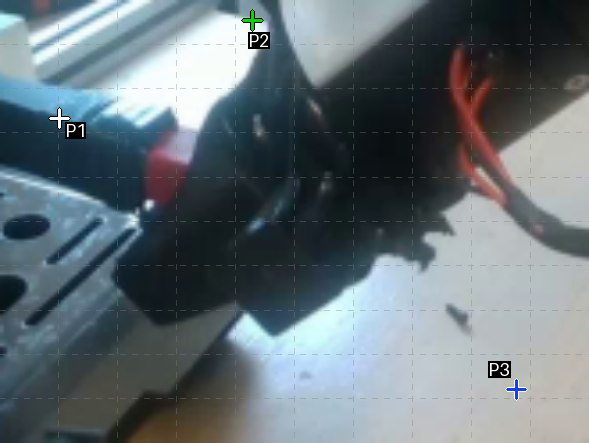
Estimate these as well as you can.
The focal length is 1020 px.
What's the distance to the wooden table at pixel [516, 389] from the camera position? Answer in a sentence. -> The estimated depth of the wooden table at pixel [516, 389] from the camera is 41.4 cm.
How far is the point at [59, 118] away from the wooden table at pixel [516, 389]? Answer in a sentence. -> The actual distance between the point at [59, 118] and the wooden table at pixel [516, 389] is close to 22.4 cm.
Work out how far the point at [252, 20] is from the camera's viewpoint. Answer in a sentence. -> The point at [252, 20] appears at a camera distance of 74.5 cm.
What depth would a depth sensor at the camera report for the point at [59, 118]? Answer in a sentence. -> The distance between the lens and the point at [59, 118] is 28.3 cm.
